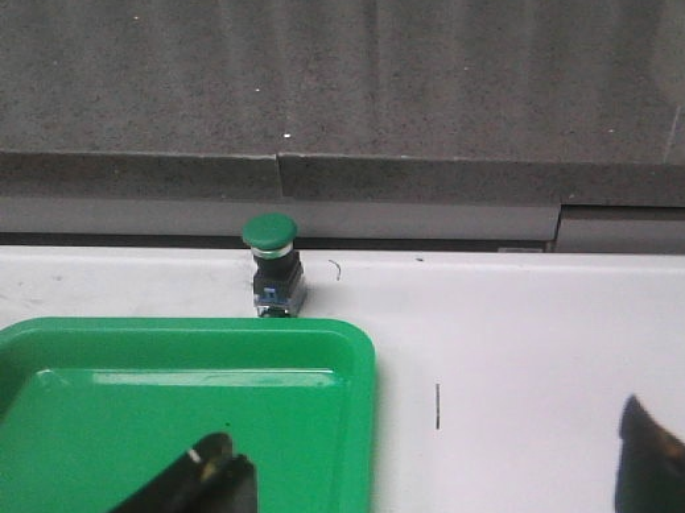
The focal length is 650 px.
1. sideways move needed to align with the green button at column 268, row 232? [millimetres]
111 millimetres to the left
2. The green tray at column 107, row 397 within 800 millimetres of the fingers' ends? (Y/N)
Y
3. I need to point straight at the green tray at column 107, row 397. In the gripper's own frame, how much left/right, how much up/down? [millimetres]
214 millimetres to the left, then 146 millimetres down
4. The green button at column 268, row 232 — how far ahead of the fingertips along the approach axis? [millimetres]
roughly 347 millimetres
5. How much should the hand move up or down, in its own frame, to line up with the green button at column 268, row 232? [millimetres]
47 millimetres down
